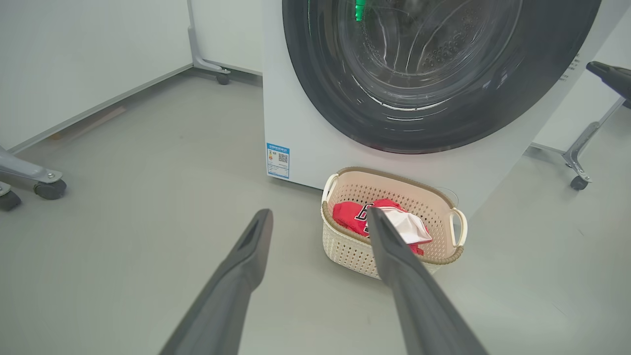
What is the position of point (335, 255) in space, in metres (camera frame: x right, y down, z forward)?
(0.037, 0.135, 0.499)

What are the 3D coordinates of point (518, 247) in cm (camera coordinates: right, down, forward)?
(56.0, 16.0, 66.1)

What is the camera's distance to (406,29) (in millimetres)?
424

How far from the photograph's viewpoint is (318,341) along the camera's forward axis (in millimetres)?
421

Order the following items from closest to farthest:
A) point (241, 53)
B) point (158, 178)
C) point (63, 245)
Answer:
point (63, 245), point (158, 178), point (241, 53)

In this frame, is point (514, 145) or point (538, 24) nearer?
point (538, 24)

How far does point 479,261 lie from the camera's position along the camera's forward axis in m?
0.604

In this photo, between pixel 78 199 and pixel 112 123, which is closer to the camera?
pixel 78 199

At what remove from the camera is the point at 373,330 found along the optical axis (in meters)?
0.449

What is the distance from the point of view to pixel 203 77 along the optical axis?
119.7 cm

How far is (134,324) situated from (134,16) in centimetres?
96.5

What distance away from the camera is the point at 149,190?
61.8 cm

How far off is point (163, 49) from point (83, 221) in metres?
0.767

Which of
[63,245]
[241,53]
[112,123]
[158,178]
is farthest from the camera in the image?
[241,53]

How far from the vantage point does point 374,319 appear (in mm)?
465

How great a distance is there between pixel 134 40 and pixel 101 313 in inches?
35.22

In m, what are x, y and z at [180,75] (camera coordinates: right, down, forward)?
(-0.688, -0.572, 1.180)

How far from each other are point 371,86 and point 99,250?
65.3 cm

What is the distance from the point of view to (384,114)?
47.8 centimetres

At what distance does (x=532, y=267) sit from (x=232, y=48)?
1326 mm

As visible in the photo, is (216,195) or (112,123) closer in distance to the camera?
(216,195)

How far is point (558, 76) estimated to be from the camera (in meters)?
0.349

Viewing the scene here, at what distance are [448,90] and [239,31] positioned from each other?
3.024 feet
